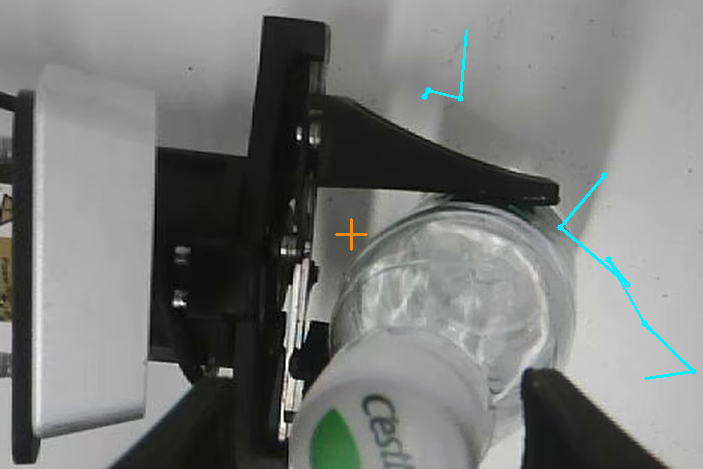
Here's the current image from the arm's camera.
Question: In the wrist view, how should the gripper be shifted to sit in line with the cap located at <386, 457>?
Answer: 1 mm to the right, 1 mm down

